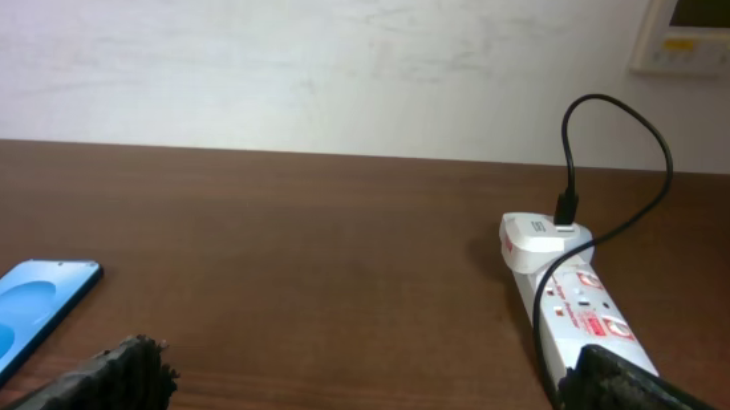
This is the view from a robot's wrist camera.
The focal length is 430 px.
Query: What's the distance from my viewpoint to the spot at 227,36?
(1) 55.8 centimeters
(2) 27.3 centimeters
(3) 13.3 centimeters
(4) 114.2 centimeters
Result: 1
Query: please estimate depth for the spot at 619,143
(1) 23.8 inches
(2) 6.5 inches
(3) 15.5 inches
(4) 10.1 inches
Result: 1
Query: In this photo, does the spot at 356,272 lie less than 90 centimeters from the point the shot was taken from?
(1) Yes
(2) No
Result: 1
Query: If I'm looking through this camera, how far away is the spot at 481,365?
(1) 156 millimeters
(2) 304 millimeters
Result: 2
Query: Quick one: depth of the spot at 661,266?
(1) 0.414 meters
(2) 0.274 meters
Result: 1
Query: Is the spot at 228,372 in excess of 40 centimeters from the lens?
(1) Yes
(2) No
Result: 2
